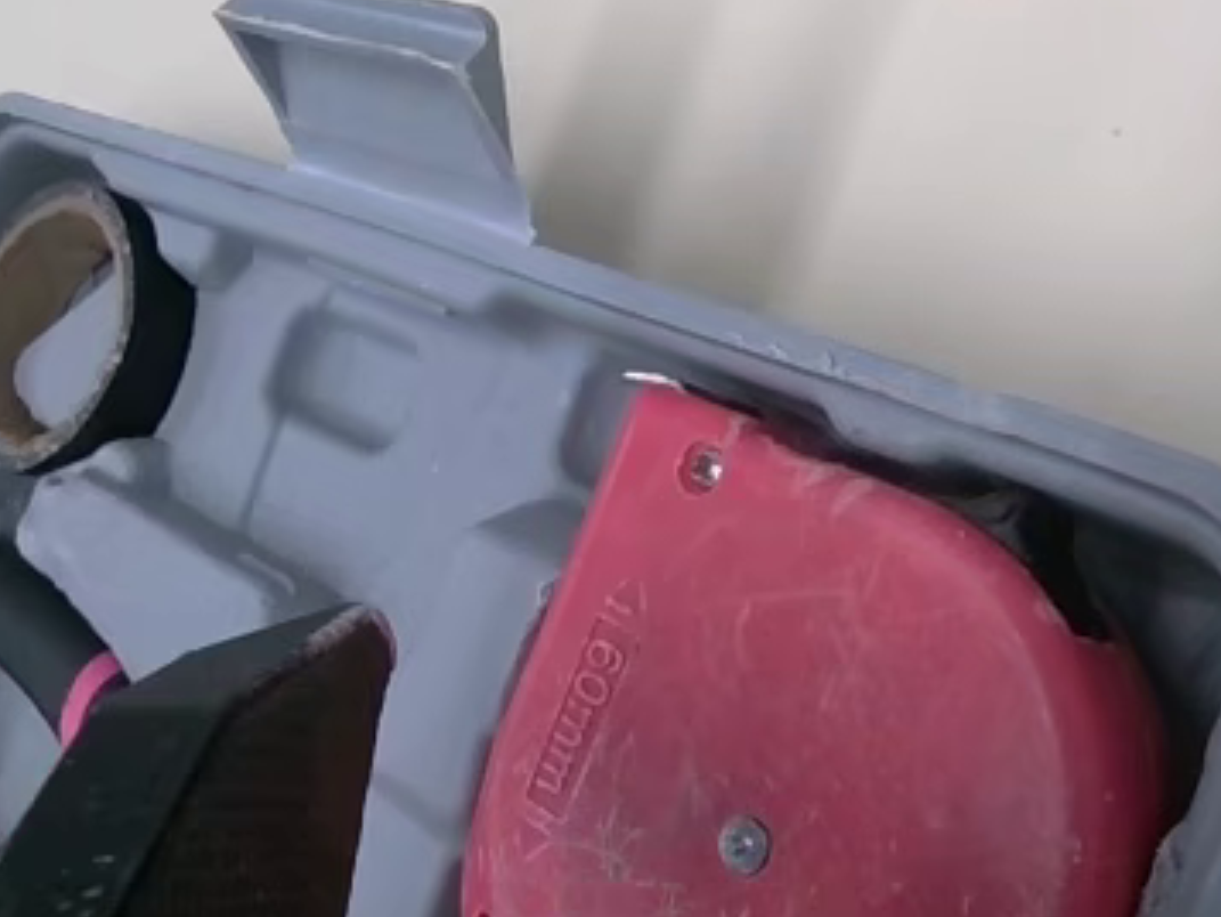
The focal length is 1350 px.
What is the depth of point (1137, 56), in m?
0.112
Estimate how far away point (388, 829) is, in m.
0.133
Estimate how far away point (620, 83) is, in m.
0.143
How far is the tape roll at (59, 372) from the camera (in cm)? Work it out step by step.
Actual size ≈ 3.9 cm
Edge pixels: (17, 470), (132, 203)
Size in pixels = √((132 - 17)² + (470 - 203)²) = 291 px
Distance = focal length × actual size / size in pixels = 1350 × 3.9 / 291 = 18.1 cm
